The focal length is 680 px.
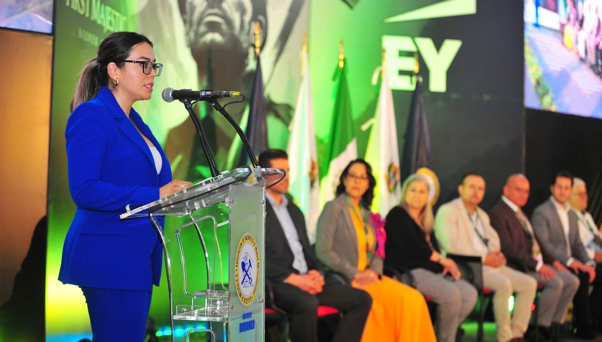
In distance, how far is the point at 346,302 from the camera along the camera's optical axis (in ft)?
15.4

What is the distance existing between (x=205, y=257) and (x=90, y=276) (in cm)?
37

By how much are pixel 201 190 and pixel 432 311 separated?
12.7ft

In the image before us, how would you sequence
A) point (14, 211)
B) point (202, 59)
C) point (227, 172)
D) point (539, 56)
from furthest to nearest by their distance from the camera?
point (539, 56) → point (202, 59) → point (14, 211) → point (227, 172)

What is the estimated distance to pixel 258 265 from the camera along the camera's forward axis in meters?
2.37

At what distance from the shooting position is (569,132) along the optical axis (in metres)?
7.95

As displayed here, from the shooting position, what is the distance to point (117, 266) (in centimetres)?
223

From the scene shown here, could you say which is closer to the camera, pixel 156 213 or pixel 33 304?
pixel 156 213

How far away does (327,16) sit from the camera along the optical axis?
6742 millimetres

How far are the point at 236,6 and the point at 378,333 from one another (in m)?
2.99

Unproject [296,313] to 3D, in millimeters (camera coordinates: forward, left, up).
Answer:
(4367, 32, -914)

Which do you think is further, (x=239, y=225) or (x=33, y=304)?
(x=33, y=304)

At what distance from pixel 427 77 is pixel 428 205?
1.84 metres

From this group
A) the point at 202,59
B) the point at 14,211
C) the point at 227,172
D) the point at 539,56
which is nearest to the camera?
the point at 227,172

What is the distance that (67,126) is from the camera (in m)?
2.33

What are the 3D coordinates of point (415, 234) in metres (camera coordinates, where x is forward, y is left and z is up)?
(5.59, -0.94, -0.52)

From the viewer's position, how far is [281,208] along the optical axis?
497 centimetres

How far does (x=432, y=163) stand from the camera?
282 inches

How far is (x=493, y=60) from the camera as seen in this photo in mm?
7406

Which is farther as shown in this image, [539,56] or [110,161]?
[539,56]

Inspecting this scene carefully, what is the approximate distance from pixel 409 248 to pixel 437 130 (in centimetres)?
202

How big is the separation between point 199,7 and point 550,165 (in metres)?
4.45

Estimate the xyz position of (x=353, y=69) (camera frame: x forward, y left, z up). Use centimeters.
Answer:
(686, -52, 102)
